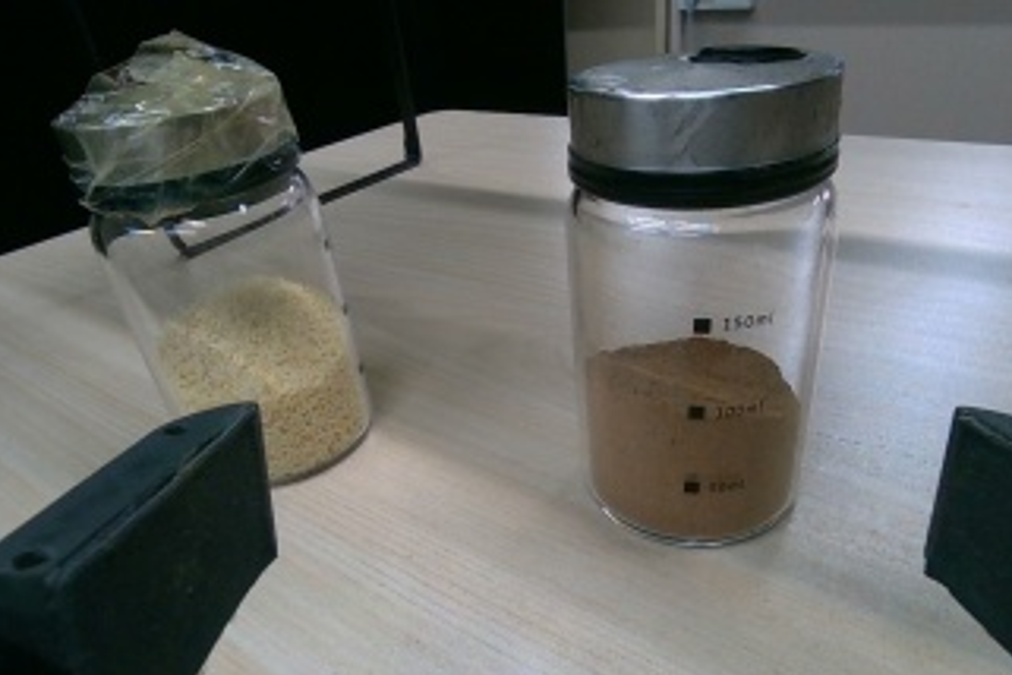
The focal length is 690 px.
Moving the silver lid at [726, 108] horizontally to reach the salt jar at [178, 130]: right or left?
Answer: left
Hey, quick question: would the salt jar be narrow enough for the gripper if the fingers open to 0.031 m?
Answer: No
